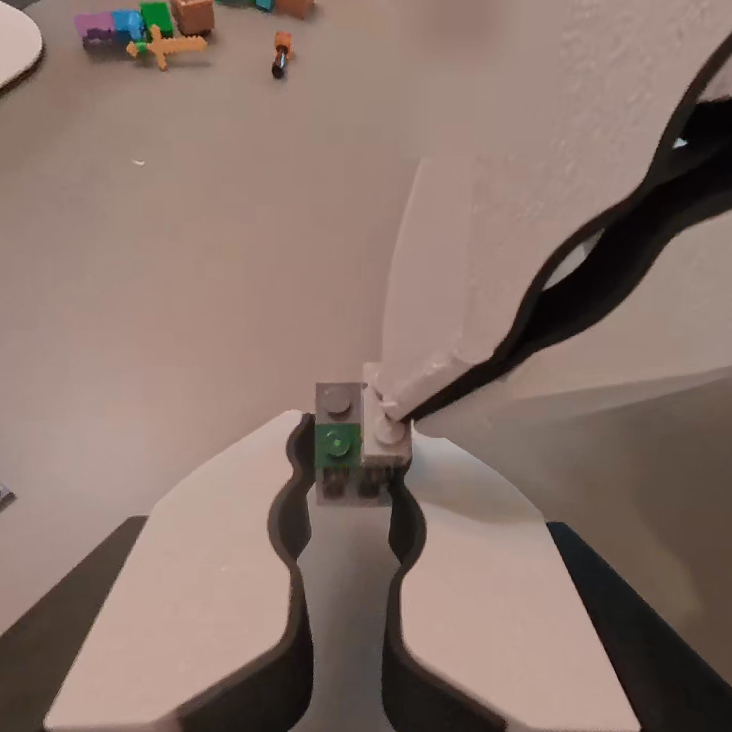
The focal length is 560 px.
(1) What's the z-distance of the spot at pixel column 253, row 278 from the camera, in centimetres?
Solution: Approx. 23.8 centimetres.
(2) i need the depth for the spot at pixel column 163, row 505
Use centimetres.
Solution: Approx. 9.2 centimetres.
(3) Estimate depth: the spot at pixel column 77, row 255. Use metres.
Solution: Approx. 0.231 metres.
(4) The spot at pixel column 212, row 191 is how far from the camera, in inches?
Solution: Approx. 10.3 inches.
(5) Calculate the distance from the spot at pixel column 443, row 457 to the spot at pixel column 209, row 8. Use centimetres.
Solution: Approx. 28.7 centimetres.
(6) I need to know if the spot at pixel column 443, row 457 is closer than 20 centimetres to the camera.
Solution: Yes.
